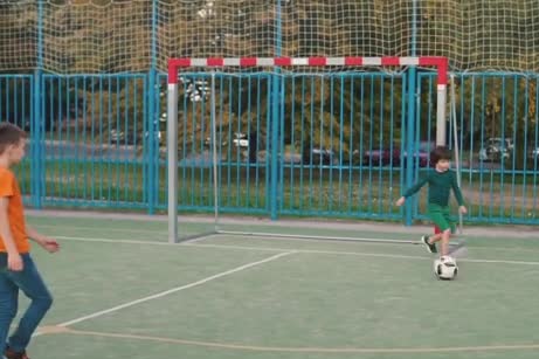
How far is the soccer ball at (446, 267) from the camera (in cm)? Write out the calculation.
Opposite edges: (433, 268), (458, 268)
Real size ~ 27.0 cm
Size in pixels = 458 - 433 = 25 px
Focal length ~ 920 px
Depth = focal length * real size / size in pixels = 920 * 27.0 / 25 = 993.6 cm
